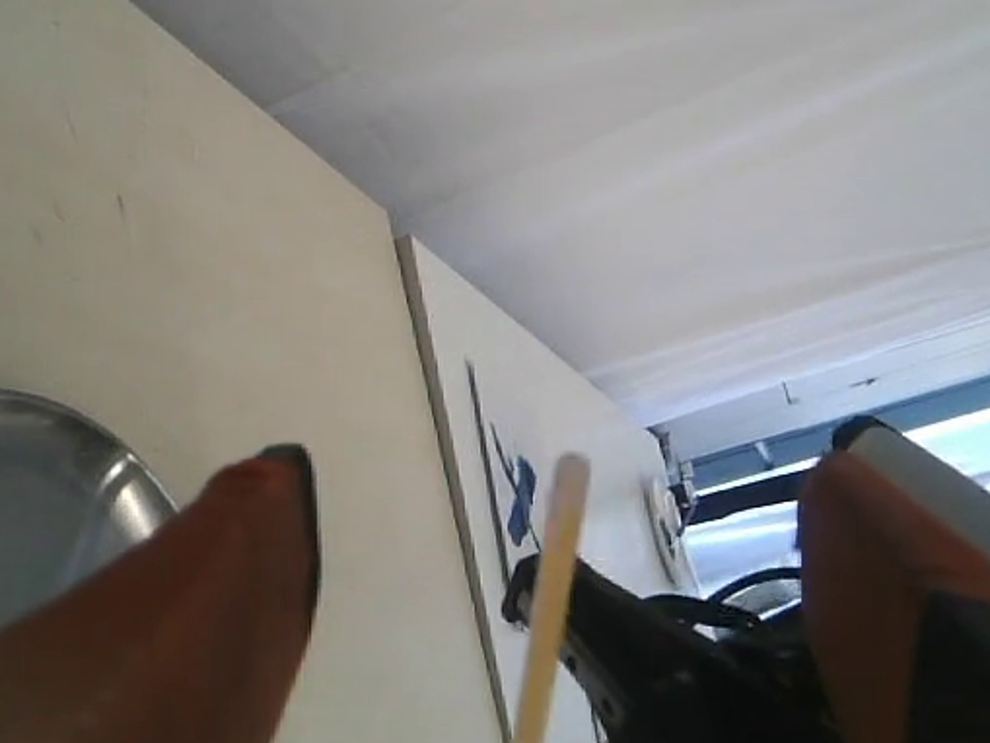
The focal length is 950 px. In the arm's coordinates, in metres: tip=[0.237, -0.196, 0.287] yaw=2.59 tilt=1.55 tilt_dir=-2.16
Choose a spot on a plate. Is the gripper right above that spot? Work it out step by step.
Plate: at (18, 467)
Spot straight below the gripper: left of the picture
Error right in the picture ≈ 0.074 m
Error up in the picture ≈ 0.252 m
Picture right, in the arm's axes = (cos(yaw), sin(yaw)) = (cos(2.59), sin(2.59)) = (-0.852, 0.524)
Picture up, in the arm's axes = (-sin(yaw), cos(yaw)) = (-0.524, -0.852)
Move = error right × picture right + error up × picture up = 0.074 × (-0.852, 0.524) + 0.252 × (-0.524, -0.852) = (-0.195, -0.176) m
Target = tip + move = (0.237, -0.196) + (-0.195, -0.176) = (0.042, -0.372) m
Distance to move = √((-0.195)² + (-0.176)²) = 0.263 m
Lined up (within 0.02 m)? 0.263 ≥ 0.02, so no
